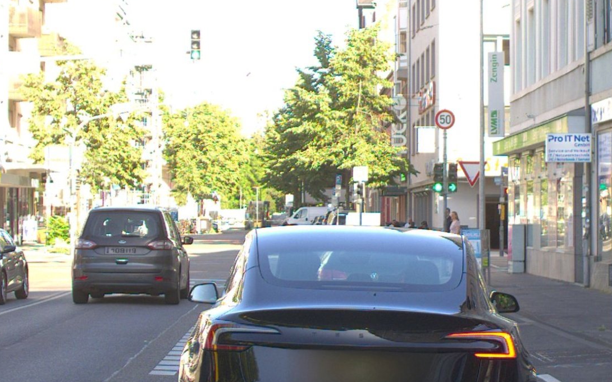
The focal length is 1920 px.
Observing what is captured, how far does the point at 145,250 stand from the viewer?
32.5 metres

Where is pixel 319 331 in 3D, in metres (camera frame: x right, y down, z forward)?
(0.06, 0.66, 9.03)

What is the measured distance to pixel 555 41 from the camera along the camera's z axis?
163 feet

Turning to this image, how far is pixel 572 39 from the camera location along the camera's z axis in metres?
46.4

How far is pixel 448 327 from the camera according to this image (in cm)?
901

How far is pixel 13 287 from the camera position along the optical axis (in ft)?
113

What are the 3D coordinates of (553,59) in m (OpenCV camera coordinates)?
(6.43, -3.38, 49.86)

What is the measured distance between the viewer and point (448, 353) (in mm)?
8919

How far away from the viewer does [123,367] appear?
1977 centimetres

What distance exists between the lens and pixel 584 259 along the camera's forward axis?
44.5 m

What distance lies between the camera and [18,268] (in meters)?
35.0

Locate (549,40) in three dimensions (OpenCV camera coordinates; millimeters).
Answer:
(6562, -4016, 51729)

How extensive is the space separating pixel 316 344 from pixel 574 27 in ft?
126
